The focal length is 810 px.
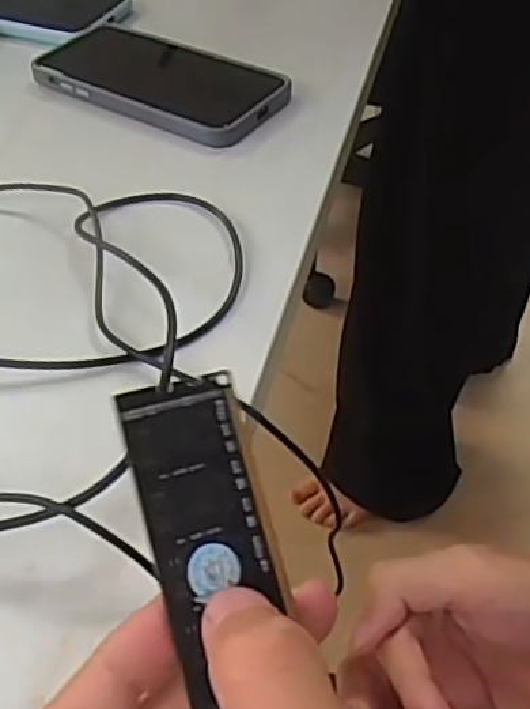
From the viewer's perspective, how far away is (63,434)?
1.048 ft

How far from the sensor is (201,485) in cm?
19.2

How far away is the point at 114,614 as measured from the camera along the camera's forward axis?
265 mm

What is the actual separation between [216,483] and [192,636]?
0.03 metres

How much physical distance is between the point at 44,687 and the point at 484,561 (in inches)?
6.92

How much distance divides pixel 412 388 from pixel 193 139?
84.1 cm

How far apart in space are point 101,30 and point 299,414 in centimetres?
83.5

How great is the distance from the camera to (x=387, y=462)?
128.6 cm

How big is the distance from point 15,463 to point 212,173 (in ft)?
0.68

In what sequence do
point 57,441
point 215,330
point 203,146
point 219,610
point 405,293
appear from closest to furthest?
1. point 219,610
2. point 57,441
3. point 215,330
4. point 203,146
5. point 405,293

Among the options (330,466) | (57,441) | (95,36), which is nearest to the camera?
(57,441)

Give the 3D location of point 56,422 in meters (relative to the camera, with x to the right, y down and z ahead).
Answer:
(-0.084, 0.027, 0.324)

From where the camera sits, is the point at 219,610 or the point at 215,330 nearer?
the point at 219,610

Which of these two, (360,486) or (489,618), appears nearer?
(489,618)

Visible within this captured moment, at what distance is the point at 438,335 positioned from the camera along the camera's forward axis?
1.18 metres

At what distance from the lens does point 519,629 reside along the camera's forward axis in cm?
32.7

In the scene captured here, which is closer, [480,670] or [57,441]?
[57,441]

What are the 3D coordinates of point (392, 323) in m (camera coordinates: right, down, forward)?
(0.177, -0.045, 1.144)

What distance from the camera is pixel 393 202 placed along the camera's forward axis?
95.4 cm

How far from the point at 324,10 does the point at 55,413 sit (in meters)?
0.41

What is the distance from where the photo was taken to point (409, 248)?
1037 mm

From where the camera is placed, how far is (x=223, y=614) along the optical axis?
17.5 centimetres

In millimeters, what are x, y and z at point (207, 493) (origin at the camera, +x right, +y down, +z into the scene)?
(-14, 32, 192)
